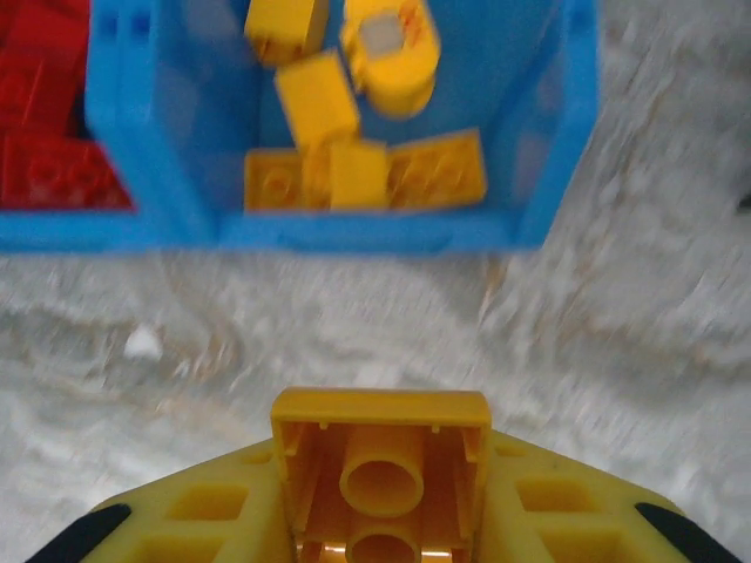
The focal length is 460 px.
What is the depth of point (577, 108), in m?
0.14
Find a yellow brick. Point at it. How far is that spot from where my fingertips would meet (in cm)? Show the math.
Where the fingertips would meet: pixel (382, 455), depth ≈ 9.3 cm
Yellow brick: pixel (317, 99), depth ≈ 22.2 cm
Ahead = object depth - fingertip depth = 22.2 - 9.3 = 12.9 cm
Right of the fingertips ≈ -3.0 cm
Down from the fingertips ≈ -12.4 cm
Distance = √(ahead² + right² + down²) = √(12.9² + (-3.0)² + (-12.4)²) = 18.1 cm
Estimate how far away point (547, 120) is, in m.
0.16
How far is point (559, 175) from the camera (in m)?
0.16
